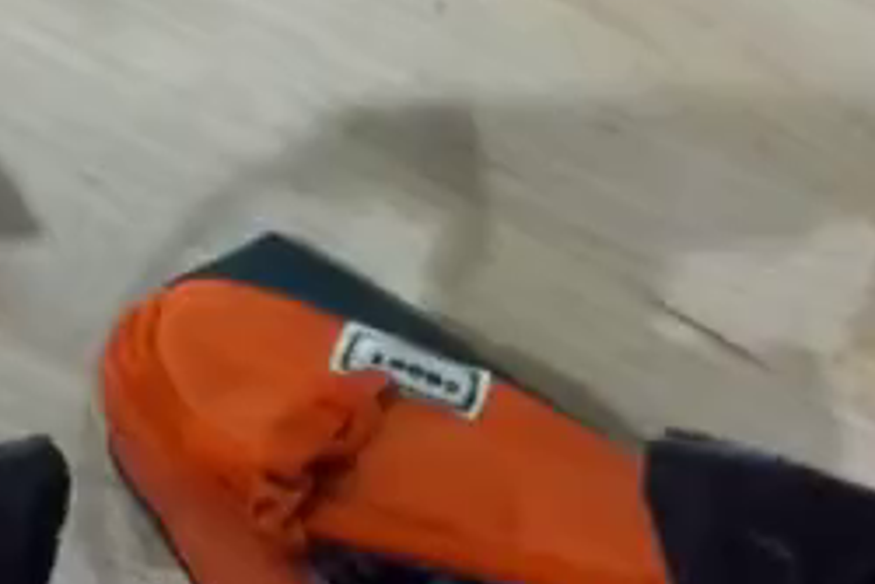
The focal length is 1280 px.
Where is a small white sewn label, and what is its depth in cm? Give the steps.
Position in the image: (449, 382)
Endpoints: (337, 344), (486, 396)
Apparent size = sqrt((486 - 337)^2 + (396 - 344)^2) = 158 px
Actual size ≈ 3.7 cm
Depth = focal length * actual size / apparent size = 1280 * 3.7 / 158 = 30.0 cm
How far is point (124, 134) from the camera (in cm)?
34.1
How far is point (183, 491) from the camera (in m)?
0.280
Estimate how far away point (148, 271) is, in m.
0.345
